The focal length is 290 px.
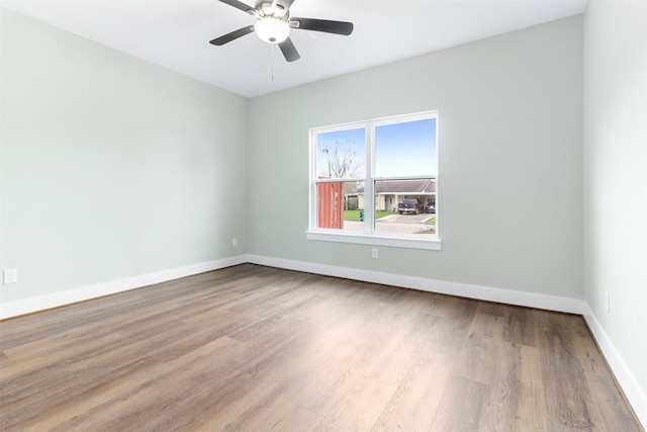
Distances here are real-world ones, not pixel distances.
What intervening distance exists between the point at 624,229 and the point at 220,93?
4663 millimetres

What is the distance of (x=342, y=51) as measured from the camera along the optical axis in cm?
325

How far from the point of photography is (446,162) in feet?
10.6

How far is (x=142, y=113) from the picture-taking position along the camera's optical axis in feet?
11.4

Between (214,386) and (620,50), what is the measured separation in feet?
9.89

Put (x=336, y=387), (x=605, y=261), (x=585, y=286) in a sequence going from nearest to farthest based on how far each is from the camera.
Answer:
(x=336, y=387) → (x=605, y=261) → (x=585, y=286)

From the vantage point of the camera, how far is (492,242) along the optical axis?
2988mm

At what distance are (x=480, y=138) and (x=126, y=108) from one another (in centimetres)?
393

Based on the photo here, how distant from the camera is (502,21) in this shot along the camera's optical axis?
8.90 feet

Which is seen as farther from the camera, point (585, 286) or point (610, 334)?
point (585, 286)

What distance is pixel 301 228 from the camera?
4340 mm

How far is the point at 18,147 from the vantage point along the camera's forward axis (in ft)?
8.52

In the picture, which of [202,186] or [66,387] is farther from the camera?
[202,186]

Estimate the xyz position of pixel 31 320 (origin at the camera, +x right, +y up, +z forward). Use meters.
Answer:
(-2.55, -0.91, 2.54)

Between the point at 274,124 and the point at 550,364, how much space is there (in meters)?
4.22

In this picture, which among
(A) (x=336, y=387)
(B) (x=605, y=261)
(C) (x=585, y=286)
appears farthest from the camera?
(C) (x=585, y=286)

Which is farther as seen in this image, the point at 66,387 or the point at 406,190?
the point at 406,190

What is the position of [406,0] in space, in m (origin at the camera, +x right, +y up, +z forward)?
(0.69, 1.79, 2.42)

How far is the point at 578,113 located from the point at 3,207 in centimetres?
512

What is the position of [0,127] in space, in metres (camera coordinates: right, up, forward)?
(-2.78, 0.76, 2.50)

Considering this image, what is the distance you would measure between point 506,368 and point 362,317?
1.14 meters

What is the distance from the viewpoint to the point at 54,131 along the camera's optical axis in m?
2.80

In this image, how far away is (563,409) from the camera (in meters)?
1.45
